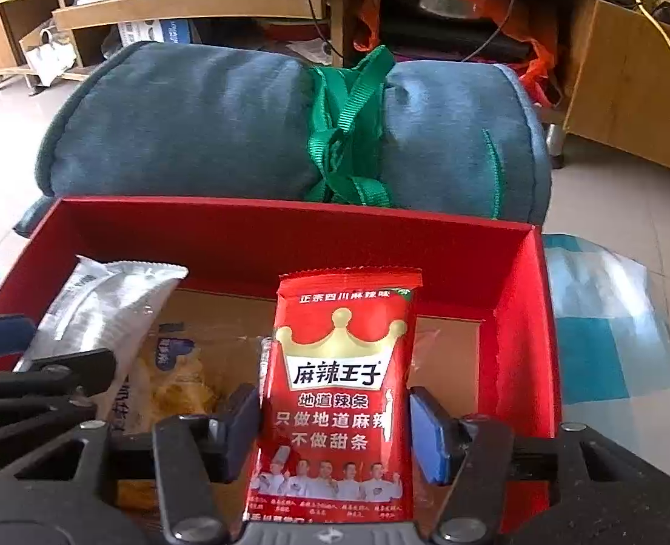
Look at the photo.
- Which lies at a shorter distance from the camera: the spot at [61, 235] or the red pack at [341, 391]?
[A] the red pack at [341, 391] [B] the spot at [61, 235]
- A
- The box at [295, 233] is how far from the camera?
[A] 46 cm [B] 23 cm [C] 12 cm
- B
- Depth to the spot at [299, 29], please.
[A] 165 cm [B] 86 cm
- B
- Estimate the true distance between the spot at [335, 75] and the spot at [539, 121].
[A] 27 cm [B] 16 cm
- B
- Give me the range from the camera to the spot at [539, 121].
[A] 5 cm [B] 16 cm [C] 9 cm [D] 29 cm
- D
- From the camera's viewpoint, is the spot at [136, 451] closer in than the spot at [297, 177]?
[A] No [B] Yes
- B
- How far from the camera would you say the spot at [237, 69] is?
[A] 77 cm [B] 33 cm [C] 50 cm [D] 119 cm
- B
